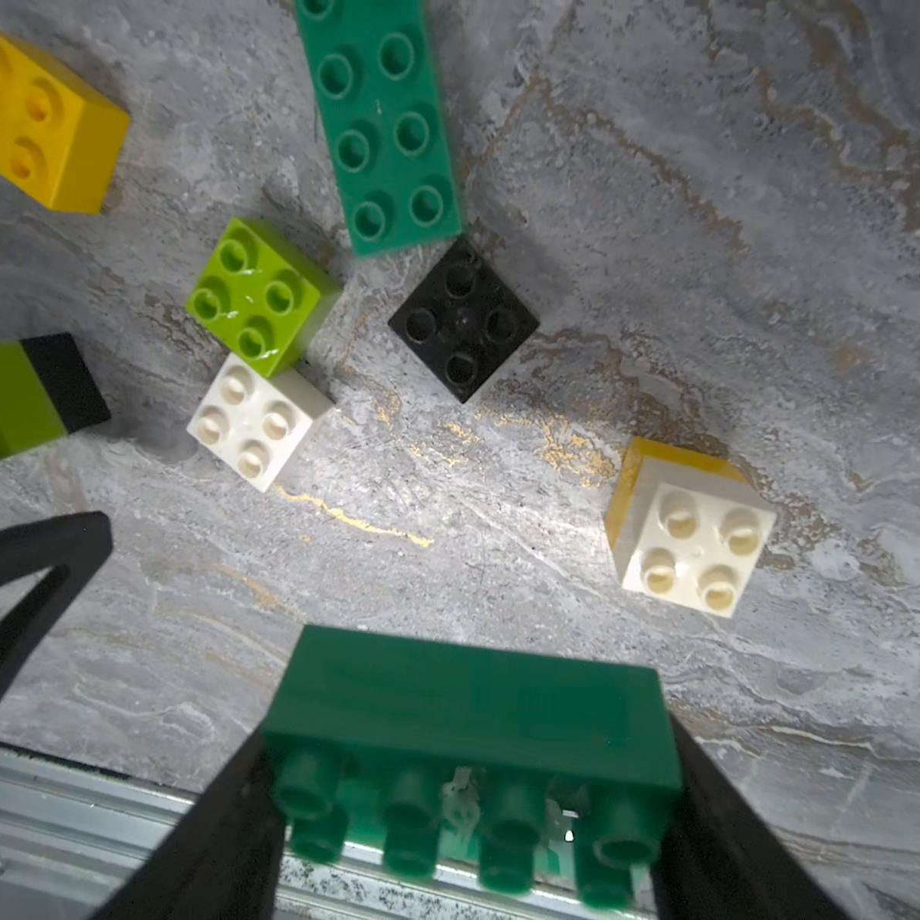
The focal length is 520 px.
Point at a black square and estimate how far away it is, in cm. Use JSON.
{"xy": [464, 320], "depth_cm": 14.6}
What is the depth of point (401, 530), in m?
0.191
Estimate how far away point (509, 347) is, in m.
0.148
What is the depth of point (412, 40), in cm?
12.9
